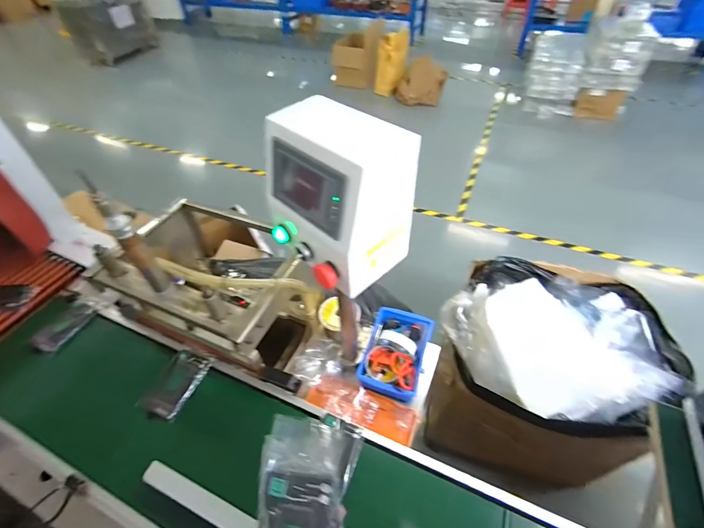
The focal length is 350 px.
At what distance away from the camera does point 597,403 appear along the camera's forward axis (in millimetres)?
901

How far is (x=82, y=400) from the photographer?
0.90 m

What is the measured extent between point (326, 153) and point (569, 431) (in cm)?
87.5

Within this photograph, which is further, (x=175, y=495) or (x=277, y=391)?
(x=277, y=391)

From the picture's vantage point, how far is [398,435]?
728 millimetres

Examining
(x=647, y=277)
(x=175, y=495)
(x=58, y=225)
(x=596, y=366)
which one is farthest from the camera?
(x=647, y=277)

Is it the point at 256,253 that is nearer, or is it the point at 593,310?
the point at 593,310

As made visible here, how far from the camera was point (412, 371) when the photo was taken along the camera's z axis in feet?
2.58

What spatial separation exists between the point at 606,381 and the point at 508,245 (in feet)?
4.31

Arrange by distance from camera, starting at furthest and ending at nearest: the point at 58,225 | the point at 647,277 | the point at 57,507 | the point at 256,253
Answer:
the point at 647,277 → the point at 256,253 → the point at 58,225 → the point at 57,507

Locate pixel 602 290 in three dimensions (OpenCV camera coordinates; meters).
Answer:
(0.817, 0.086, 1.148)

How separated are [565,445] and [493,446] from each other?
20.9cm

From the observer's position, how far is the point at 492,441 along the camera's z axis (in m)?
1.09

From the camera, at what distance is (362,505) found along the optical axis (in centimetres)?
57.1

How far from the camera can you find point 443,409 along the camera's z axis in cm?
116.5

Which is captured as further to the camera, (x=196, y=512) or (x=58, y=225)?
(x=58, y=225)

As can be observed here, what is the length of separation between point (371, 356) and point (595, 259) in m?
1.77

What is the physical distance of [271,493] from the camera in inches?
14.48

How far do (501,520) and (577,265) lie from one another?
5.904ft

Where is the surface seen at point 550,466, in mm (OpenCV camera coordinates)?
(558, 569, 987)

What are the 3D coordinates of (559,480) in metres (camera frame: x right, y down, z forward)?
(0.587, 0.614, 0.996)

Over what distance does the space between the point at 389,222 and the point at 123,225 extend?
0.41 meters

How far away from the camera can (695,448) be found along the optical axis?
0.68m
